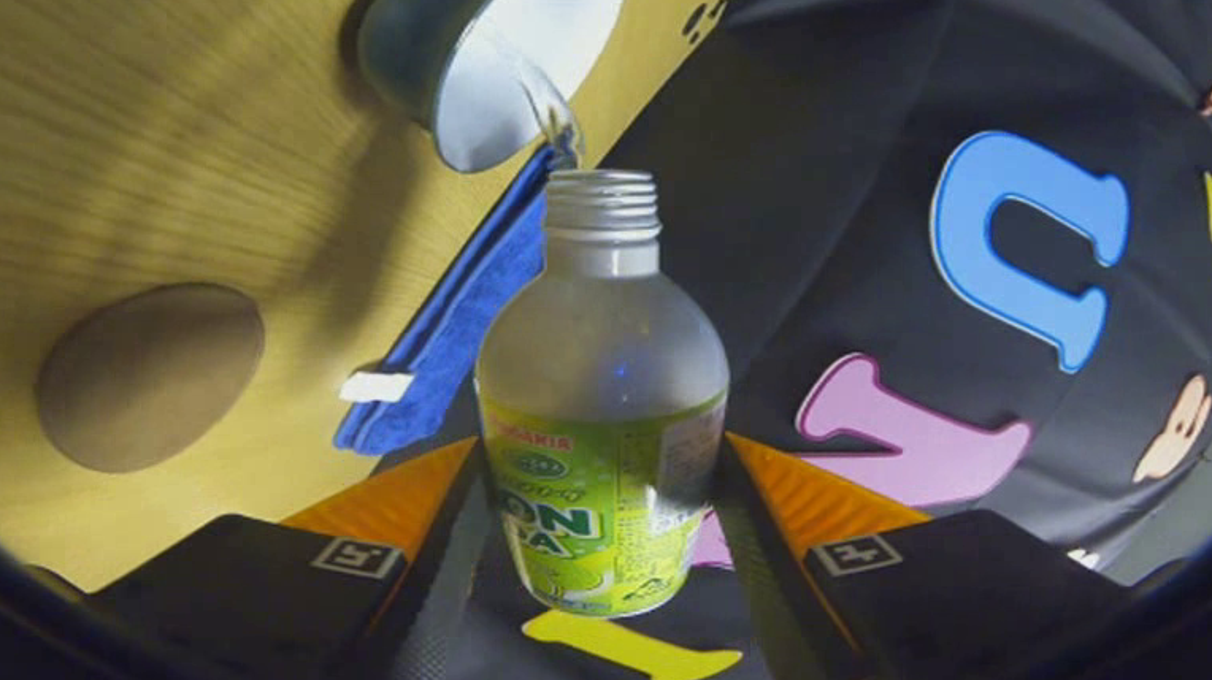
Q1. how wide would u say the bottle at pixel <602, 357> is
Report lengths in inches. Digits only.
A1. 2.4

